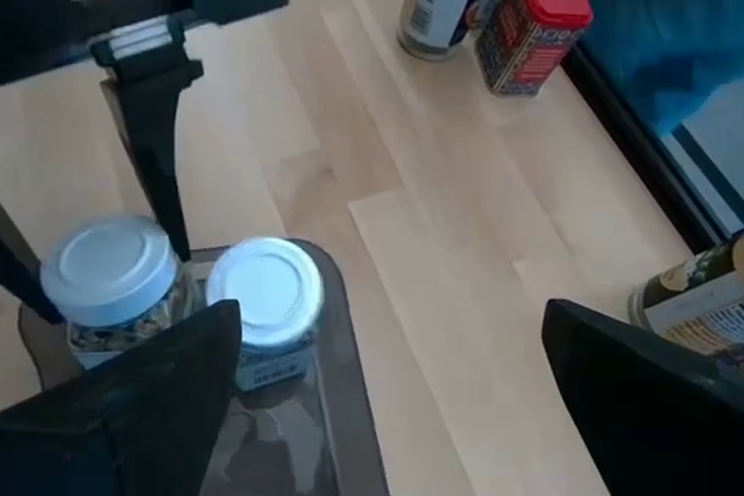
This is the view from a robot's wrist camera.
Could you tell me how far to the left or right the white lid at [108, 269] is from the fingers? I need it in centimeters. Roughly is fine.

left by 10 cm

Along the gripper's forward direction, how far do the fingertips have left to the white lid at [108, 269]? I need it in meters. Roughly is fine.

approx. 0.06 m

